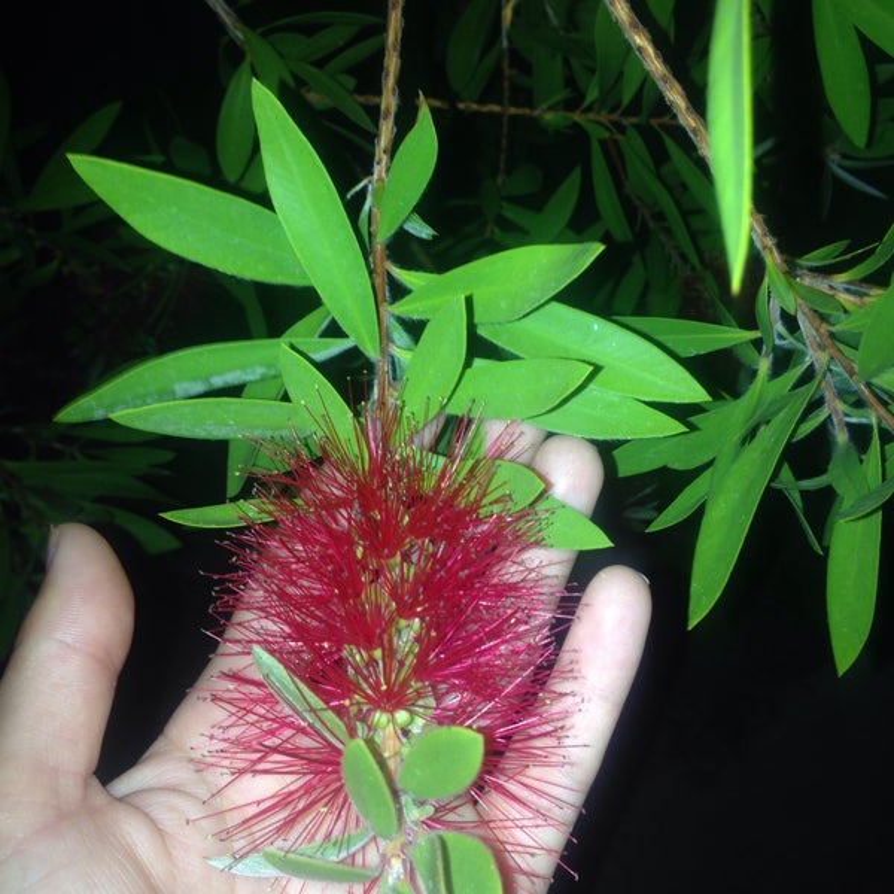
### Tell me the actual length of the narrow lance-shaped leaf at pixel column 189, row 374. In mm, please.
61

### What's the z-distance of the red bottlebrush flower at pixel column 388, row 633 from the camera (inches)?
11.2

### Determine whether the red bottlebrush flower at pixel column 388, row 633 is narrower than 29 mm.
no

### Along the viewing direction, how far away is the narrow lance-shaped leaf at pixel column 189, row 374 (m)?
0.283

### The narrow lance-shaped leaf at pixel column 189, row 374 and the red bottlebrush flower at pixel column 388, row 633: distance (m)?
0.067

